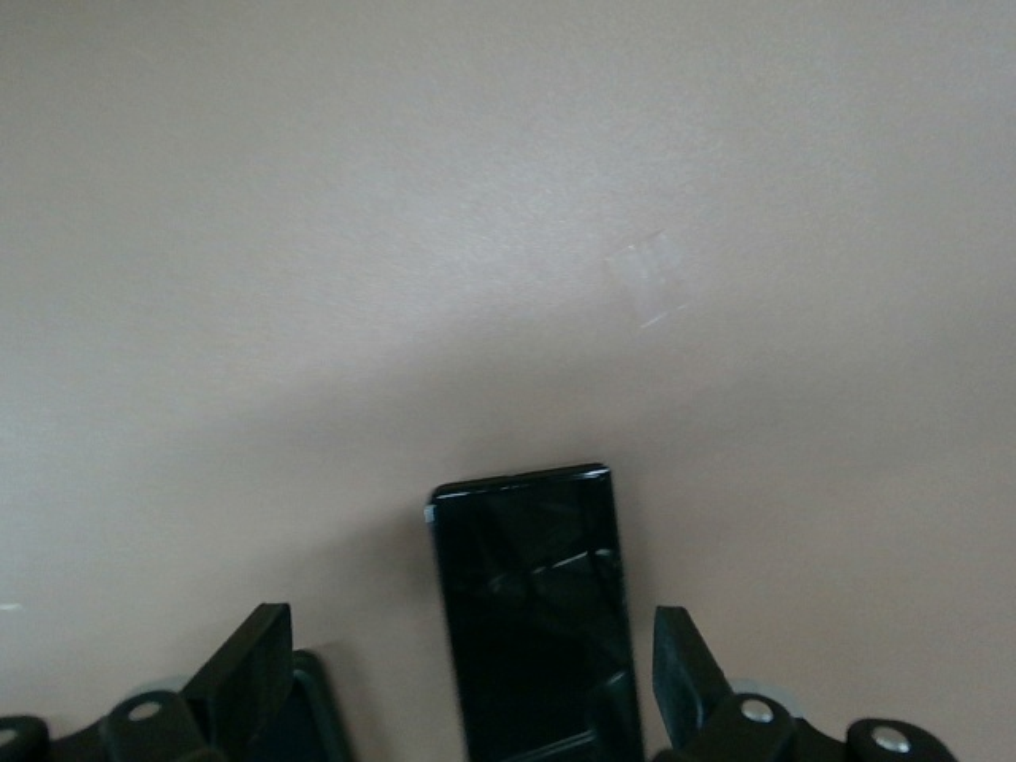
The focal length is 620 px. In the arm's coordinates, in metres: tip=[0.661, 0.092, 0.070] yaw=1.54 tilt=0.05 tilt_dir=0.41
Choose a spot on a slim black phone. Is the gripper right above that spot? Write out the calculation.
Slim black phone: at (527, 546)
Spot straight below the gripper: (481, 532)
Gap right in the picture: about 0.017 m
Gap up in the picture: about -0.006 m
Picture right, in the arm's axes = (cos(yaw), sin(yaw)) = (cos(1.54), sin(1.54)) = (0.031, 1.000)
Picture up, in the arm's axes = (-sin(yaw), cos(yaw)) = (-1.000, 0.031)
Move = gap right * picture right + gap up * picture up = 0.017 * (0.031, 1.000) + (-0.006) * (-1.000, 0.031) = (0.007, 0.017) m
Target = tip + move = (0.661, 0.092) + (0.007, 0.017) = (0.668, 0.109) m
Distance to move = sqrt(0.007^2 + 0.017^2) = 0.018 m
Lined up (within 0.02 m)? 0.018 < 0.02, so yes
